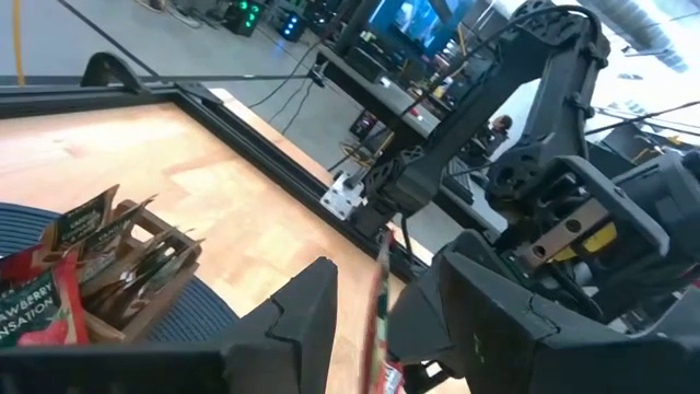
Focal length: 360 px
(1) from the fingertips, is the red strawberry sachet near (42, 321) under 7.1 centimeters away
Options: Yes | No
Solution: No
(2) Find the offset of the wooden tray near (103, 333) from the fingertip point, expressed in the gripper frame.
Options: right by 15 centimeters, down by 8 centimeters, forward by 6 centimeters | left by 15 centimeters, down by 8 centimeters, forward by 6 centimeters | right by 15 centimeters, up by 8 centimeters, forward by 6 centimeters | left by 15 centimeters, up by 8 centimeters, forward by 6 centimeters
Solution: left by 15 centimeters, down by 8 centimeters, forward by 6 centimeters
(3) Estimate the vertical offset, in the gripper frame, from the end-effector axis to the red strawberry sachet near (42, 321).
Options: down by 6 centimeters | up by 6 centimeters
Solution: down by 6 centimeters
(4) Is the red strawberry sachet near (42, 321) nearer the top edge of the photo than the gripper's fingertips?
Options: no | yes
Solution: no
